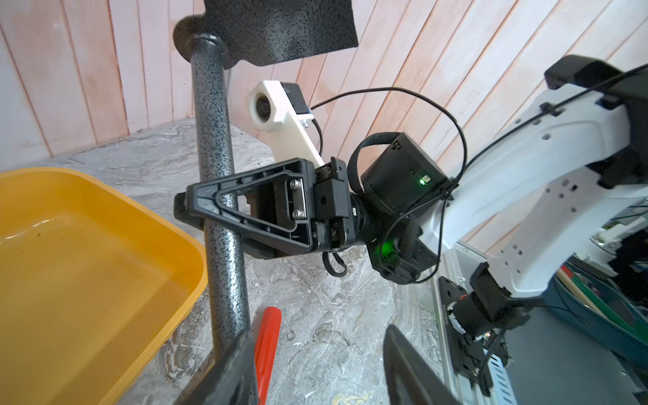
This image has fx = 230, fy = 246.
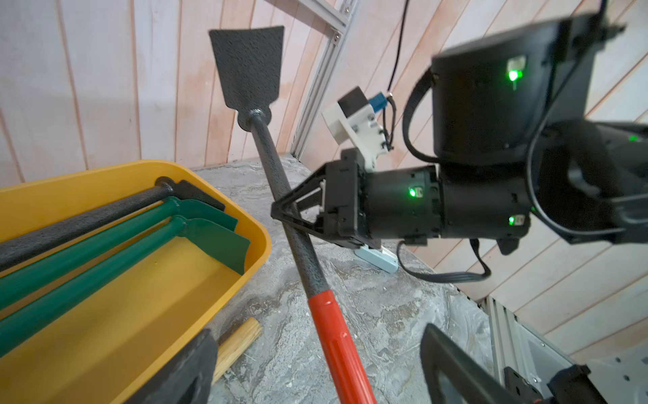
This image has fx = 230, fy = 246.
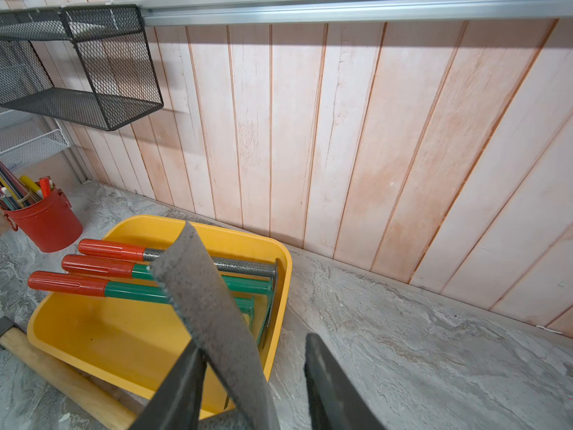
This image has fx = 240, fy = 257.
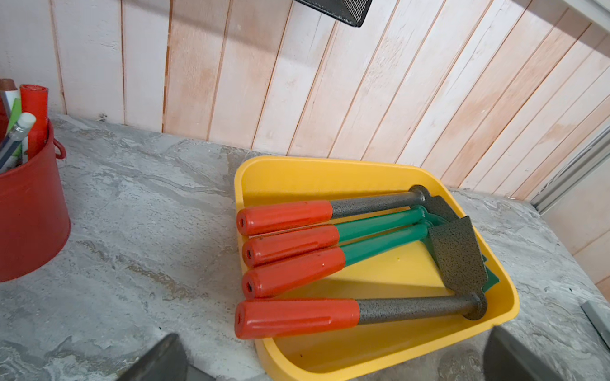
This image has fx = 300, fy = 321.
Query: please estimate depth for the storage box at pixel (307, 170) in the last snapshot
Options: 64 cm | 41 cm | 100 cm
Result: 41 cm
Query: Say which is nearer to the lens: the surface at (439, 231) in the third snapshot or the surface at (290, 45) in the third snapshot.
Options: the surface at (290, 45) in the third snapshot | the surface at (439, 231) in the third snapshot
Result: the surface at (290, 45) in the third snapshot
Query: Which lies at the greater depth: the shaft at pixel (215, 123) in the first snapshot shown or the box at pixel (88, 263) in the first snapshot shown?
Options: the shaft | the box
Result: the box
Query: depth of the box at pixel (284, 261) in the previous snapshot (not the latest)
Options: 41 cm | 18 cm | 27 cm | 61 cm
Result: 41 cm
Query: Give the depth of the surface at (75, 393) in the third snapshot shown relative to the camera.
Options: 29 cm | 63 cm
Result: 29 cm
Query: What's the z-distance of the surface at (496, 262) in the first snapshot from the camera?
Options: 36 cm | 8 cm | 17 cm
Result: 36 cm
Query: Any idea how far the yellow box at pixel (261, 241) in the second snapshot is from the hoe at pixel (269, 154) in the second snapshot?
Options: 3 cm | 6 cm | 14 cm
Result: 14 cm
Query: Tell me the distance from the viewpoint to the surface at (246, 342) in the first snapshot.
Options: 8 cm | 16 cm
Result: 8 cm
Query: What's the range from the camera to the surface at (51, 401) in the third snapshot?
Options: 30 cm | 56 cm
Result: 30 cm
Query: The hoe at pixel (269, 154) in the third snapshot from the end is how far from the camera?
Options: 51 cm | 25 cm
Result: 25 cm
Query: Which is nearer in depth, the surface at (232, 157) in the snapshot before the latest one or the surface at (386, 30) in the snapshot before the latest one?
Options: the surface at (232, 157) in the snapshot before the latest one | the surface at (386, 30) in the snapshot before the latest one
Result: the surface at (386, 30) in the snapshot before the latest one
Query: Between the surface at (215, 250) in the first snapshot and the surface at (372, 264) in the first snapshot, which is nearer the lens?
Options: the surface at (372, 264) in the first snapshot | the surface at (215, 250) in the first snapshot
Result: the surface at (215, 250) in the first snapshot
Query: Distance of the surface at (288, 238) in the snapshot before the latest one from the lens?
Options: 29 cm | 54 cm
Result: 54 cm
